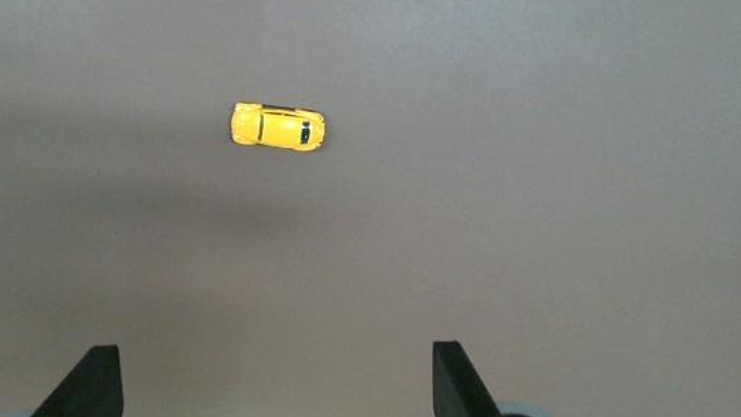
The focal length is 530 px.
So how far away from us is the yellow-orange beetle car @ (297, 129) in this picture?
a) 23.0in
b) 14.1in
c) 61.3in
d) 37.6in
a)
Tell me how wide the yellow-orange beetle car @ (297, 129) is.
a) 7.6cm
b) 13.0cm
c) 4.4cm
c)
